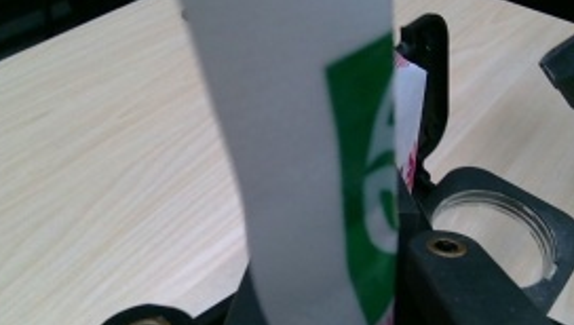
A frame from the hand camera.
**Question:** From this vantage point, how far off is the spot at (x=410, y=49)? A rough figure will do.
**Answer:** 20cm.

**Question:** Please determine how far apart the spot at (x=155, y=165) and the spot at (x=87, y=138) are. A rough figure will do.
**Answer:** 7cm.

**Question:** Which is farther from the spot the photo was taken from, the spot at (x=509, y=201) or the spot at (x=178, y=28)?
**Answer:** The spot at (x=178, y=28).

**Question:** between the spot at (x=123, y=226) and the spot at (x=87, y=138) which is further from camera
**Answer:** The spot at (x=87, y=138).

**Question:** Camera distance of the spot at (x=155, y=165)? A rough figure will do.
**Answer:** 37cm.

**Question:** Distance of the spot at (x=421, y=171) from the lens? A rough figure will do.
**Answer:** 24cm.

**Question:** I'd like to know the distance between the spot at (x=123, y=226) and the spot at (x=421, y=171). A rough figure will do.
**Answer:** 21cm.

